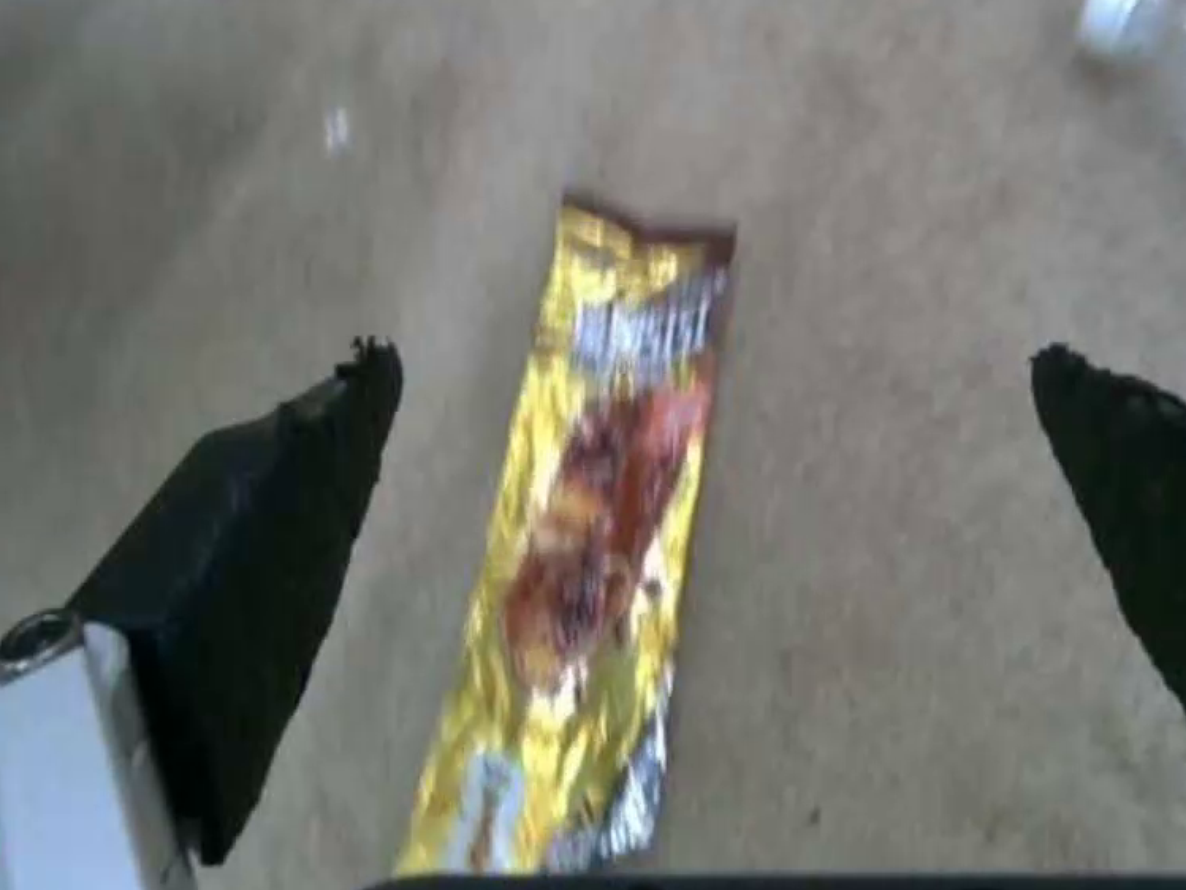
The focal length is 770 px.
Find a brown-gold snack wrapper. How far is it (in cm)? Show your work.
Position in the image: (545, 764)
Edges: (488, 531), (683, 580)
Apparent size = sqrt((683 - 488)**2 + (580 - 531)**2) = 201 px
Actual size ~ 6.9 cm
Distance from the camera = focal length * actual size / apparent size = 770 * 6.9 / 201 = 26.4 cm
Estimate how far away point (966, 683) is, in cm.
25.2
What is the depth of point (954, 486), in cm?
27.5
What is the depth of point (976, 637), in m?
0.257
